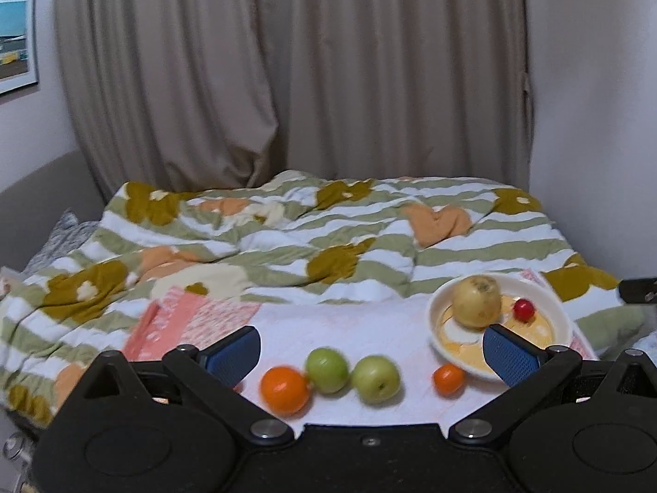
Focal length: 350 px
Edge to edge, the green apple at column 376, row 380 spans 51 mm.
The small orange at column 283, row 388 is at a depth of 347 mm.
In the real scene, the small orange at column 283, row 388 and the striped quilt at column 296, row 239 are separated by 719 mm, point to point.
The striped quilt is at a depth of 1031 mm.
